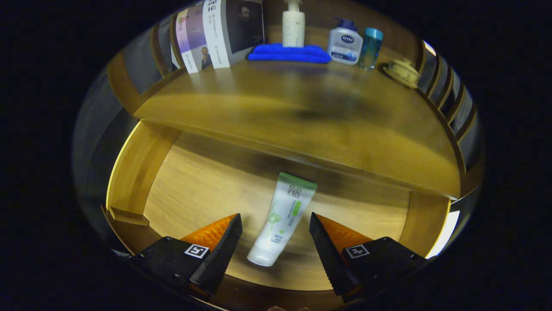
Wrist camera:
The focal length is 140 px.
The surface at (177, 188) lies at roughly 195 millimeters from the camera.
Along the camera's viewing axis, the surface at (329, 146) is 93 millimeters out.
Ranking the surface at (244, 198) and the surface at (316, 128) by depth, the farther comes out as the surface at (244, 198).
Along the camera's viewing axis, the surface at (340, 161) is 89 millimeters out.
